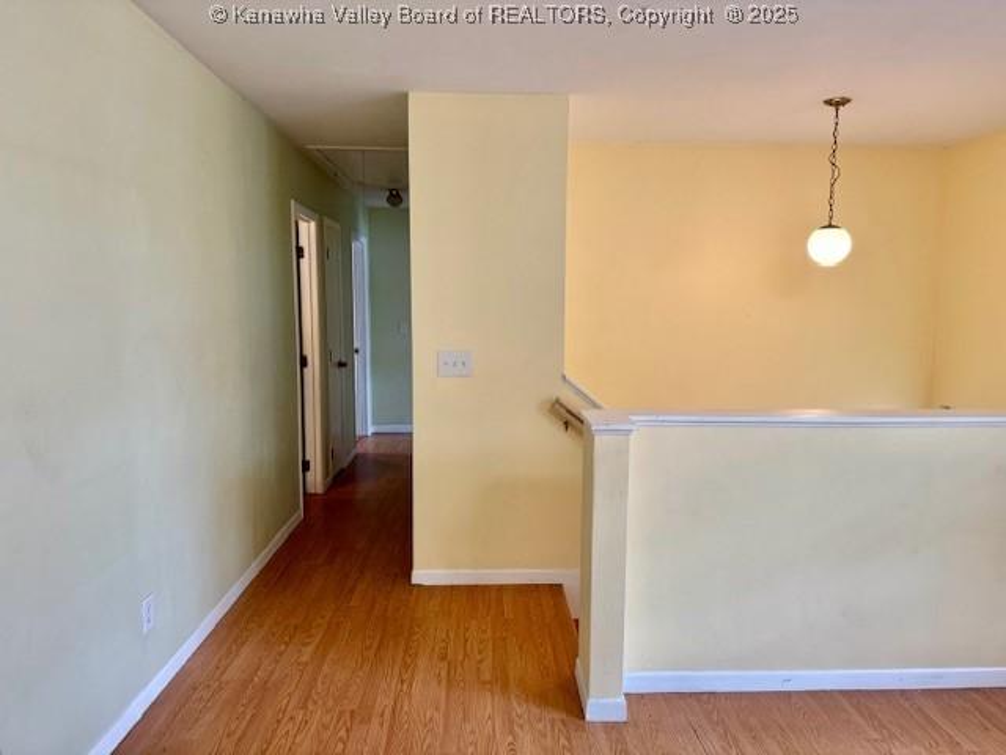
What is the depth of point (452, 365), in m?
3.023
